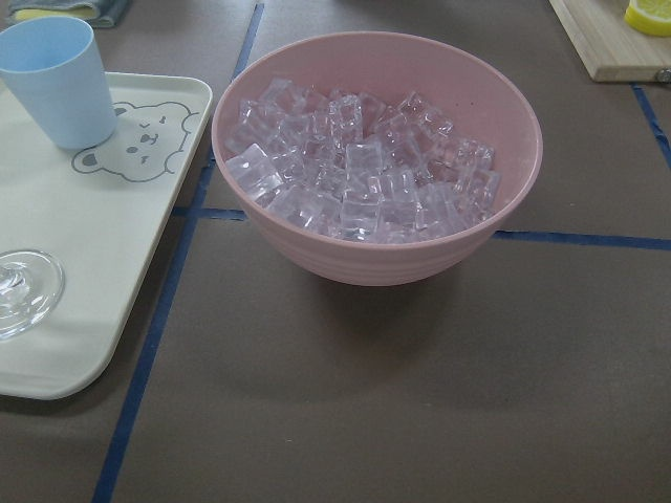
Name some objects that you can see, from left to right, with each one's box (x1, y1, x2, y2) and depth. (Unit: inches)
- light blue cup: [0, 17, 116, 149]; 15.9 in
- white tray: [0, 73, 212, 399]; 14.9 in
- clear glass: [0, 249, 65, 341]; 13.3 in
- pink bowl: [212, 31, 542, 286]; 13.6 in
- clear ice cube: [225, 144, 283, 201]; 10.9 in
- clear ice cube: [259, 78, 305, 114]; 13.4 in
- clear ice cube: [267, 184, 323, 228]; 10.8 in
- clear ice cube: [270, 150, 306, 182]; 12.0 in
- clear ice cube: [308, 194, 341, 238]; 10.8 in
- clear ice cube: [313, 163, 347, 199]; 12.5 in
- clear ice cube: [329, 94, 363, 150]; 14.2 in
- clear ice cube: [340, 191, 380, 241]; 11.1 in
- clear ice cube: [345, 143, 384, 193]; 13.3 in
- clear ice cube: [359, 92, 387, 137]; 14.7 in
- clear ice cube: [368, 170, 417, 202]; 12.1 in
- clear ice cube: [374, 200, 419, 244]; 11.2 in
- clear ice cube: [397, 91, 453, 137]; 14.6 in
- wooden cutting board: [549, 0, 671, 82]; 19.4 in

